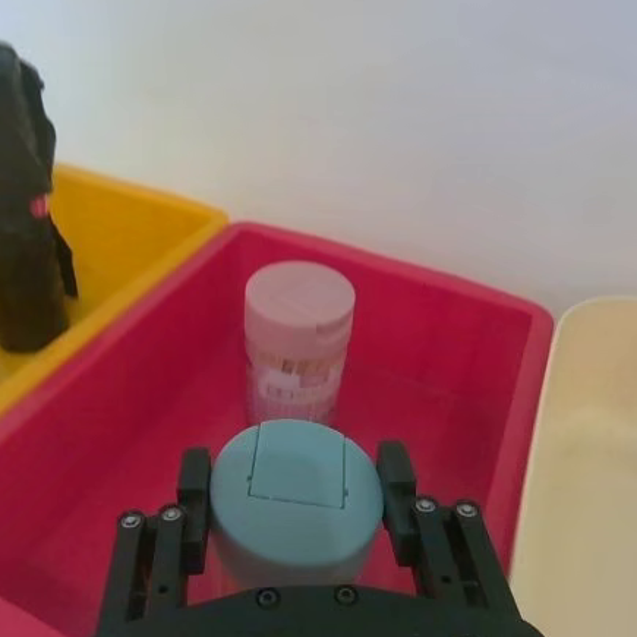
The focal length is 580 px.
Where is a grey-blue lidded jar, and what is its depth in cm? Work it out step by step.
Location: (292, 505)
Edges: (211, 505), (382, 498)
Size in the image = √((382 − 211)² + (505 − 498)²) = 171 px
True size ≈ 4.7 cm
Distance from the camera = focal length × true size / size in the image = 580 × 4.7 / 171 = 15.9 cm
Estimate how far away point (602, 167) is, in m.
0.323
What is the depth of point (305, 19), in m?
0.350
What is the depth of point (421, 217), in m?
0.387
